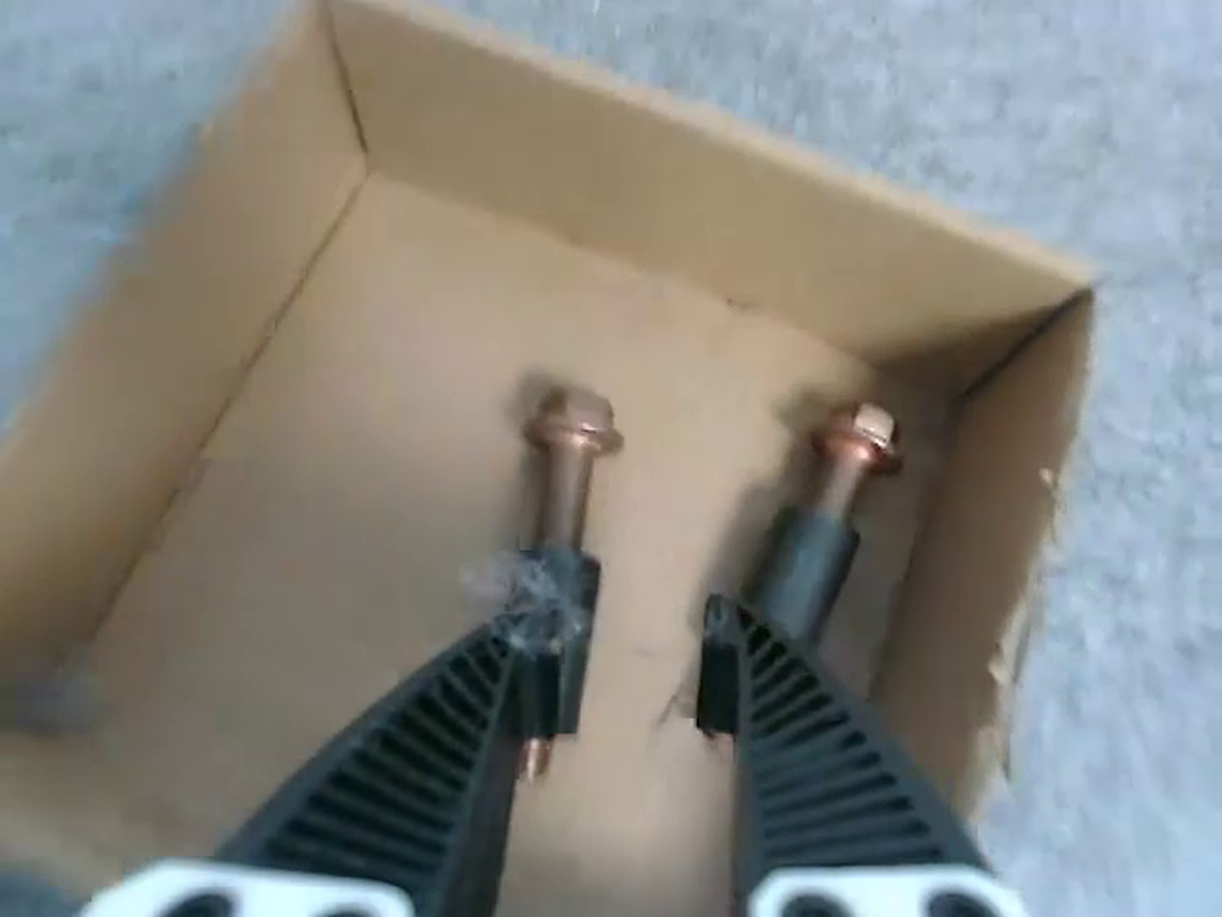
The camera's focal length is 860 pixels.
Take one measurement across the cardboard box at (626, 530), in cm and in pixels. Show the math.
Actual span ≈ 15.7 cm
Edges: (32, 398), (1029, 621)
Apparent span = √((1029 - 32)² + (621 - 398)²) = 1022 px
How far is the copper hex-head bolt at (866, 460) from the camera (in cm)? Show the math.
Actual span ≈ 1.6 cm
Edges: (826, 462), (900, 459)
Apparent span = √((900 - 826)² + (462 - 459)²) = 74 px
Distance = focal length · actual span / apparent span = 860 · 1.6 / 74 = 18.6 cm
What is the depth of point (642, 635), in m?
0.18
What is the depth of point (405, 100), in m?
0.17
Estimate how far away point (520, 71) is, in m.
0.16
